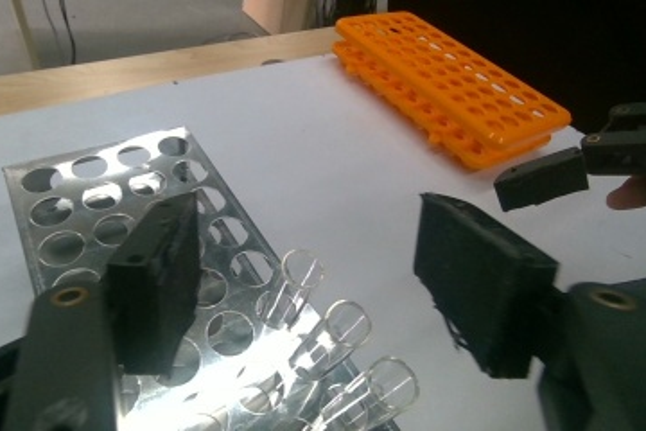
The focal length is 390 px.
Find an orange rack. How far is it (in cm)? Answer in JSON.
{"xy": [487, 117], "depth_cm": 35.1}
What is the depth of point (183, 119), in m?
0.364
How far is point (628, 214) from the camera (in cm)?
36.3
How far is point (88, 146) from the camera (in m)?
0.324
